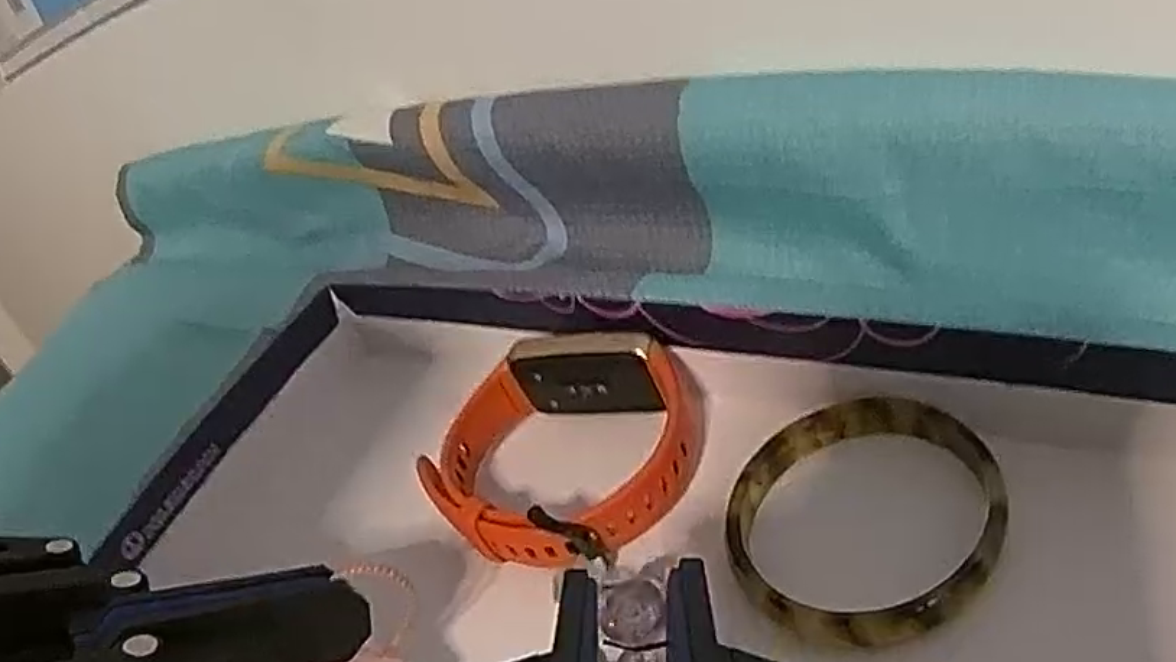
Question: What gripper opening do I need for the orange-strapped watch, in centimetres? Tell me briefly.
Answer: Somewhere near 6.7 cm.

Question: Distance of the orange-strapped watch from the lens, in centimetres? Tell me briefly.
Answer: Around 23.5 cm.

